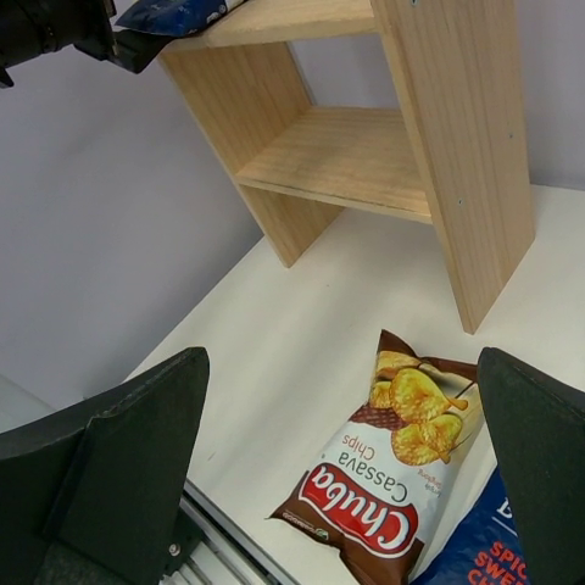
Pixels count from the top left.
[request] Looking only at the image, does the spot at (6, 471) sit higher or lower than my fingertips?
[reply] In the image, the spot at (6, 471) appears lower than the fingertips.
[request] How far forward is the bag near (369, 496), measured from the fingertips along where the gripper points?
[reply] The bag near (369, 496) is 7.9 cm ahead.
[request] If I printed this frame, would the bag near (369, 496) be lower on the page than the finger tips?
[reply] Yes.
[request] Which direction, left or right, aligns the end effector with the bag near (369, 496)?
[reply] Right!
